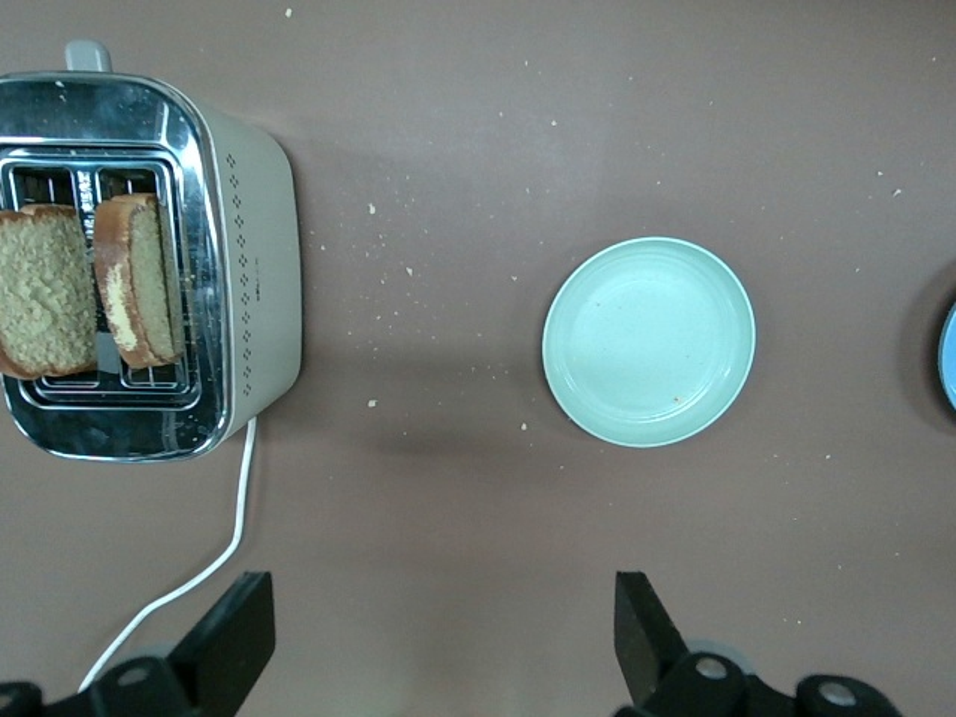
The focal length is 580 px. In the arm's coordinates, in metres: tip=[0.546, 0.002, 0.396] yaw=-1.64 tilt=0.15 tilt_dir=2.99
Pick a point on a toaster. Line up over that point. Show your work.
Toaster: at (257, 269)
Where the gripper would land: (476, 329)
Offset right in the image ≈ -0.157 m
Offset up in the image ≈ 0.069 m
Image right, in the arm's axes = (cos(yaw), sin(yaw)) = (cos(-1.64), sin(-1.64)) = (-0.069, -0.998)
Image up, in the arm's axes = (-sin(yaw), cos(yaw)) = (0.998, -0.069)
Move = offset right × image right + offset up × image up = -0.157 × (-0.069, -0.998) + 0.069 × (0.998, -0.069) = (0.080, 0.152) m
Goal = tip + move = (0.546, 0.002) + (0.080, 0.152) = (0.626, 0.154) m
Distance to move = √(0.080² + 0.152²) = 0.172 m
Already lined up (within 0.02 m)? 0.172 ≥ 0.02, so no
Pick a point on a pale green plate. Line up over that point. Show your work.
Pale green plate: at (649, 341)
Where the gripper would land: (476, 329)
Offset right in the image ≈ 0.164 m
Offset up in the image ≈ -0.014 m
Image right, in the arm's axes = (cos(yaw), sin(yaw)) = (cos(-1.64), sin(-1.64)) = (-0.069, -0.998)
Image up, in the arm's axes = (-sin(yaw), cos(yaw)) = (0.998, -0.069)
Move = offset right × image right + offset up × image up = 0.164 × (-0.069, -0.998) + (-0.014) × (0.998, -0.069) = (-0.025, -0.163) m
Goal = tip + move = (0.546, 0.002) + (-0.025, -0.163) = (0.521, -0.161) m
Distance to move = √((-0.025)² + (-0.163)²) = 0.165 m
Already lined up (within 0.02 m)? 0.165 ≥ 0.02, so no
